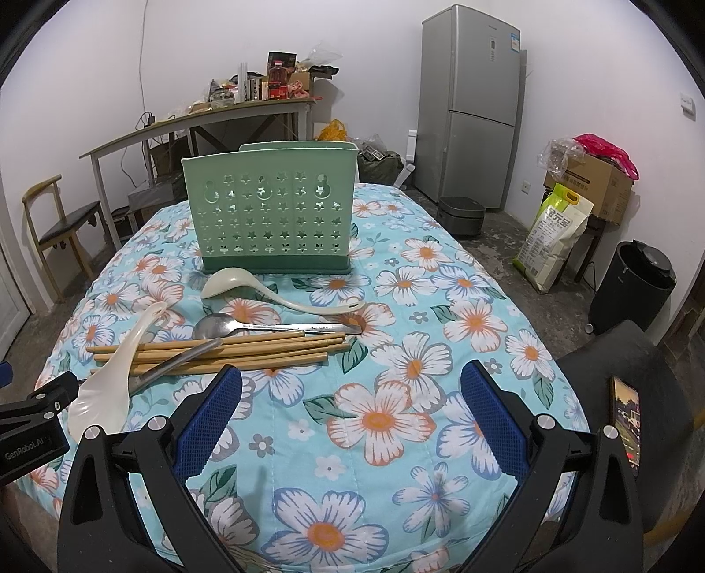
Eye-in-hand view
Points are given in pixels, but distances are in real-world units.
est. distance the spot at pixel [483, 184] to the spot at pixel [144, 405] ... 224.0 centimetres.
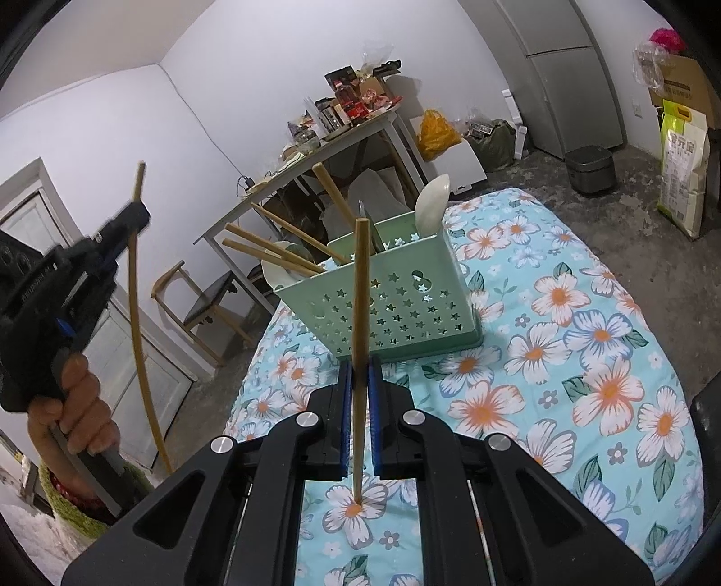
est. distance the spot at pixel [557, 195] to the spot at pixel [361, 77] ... 150.6 centimetres.
